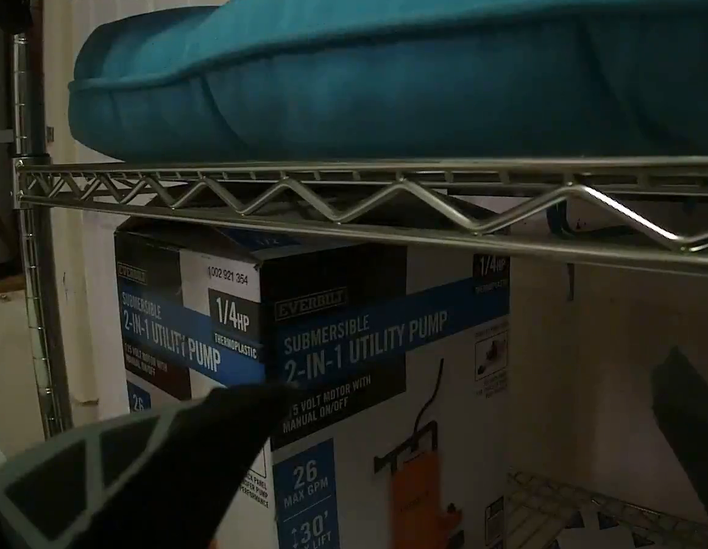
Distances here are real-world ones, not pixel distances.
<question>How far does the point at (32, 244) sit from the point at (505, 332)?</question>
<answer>about 39.0 cm</answer>
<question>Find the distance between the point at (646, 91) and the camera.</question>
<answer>about 12.7 cm</answer>
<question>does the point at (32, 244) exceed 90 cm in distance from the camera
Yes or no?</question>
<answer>no</answer>
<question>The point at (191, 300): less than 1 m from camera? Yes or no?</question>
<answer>yes</answer>
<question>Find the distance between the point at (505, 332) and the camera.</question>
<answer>about 48.6 cm</answer>
